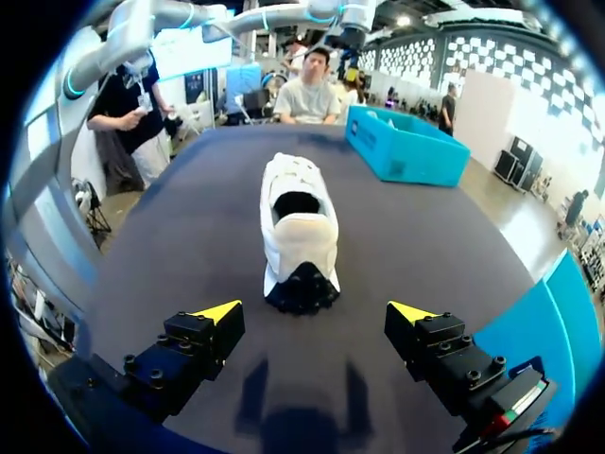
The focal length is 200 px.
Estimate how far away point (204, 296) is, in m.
0.223
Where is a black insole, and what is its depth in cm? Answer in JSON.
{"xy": [290, 202], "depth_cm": 23.4}
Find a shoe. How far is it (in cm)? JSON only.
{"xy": [299, 222], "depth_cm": 16.6}
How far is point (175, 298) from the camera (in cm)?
21.1
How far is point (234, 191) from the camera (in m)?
0.400
